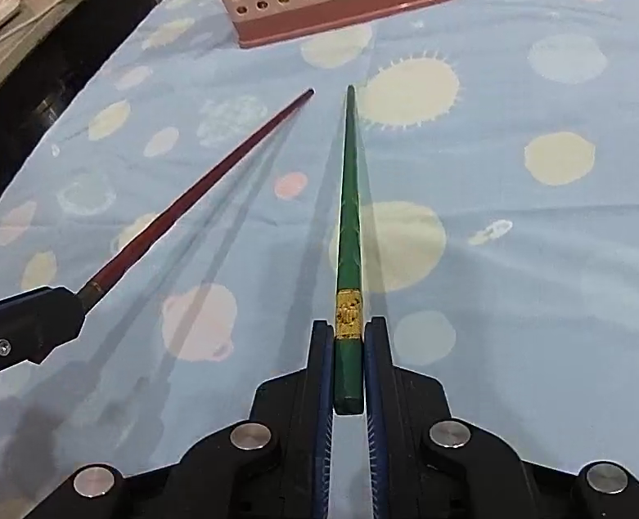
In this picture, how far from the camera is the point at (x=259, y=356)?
approximately 21.6 cm
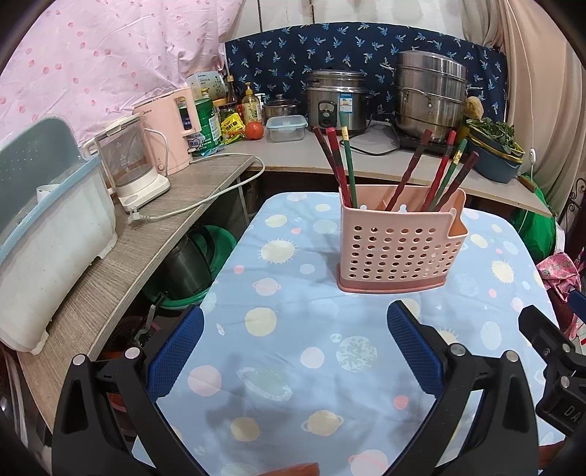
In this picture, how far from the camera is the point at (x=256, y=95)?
approximately 94.7 cm
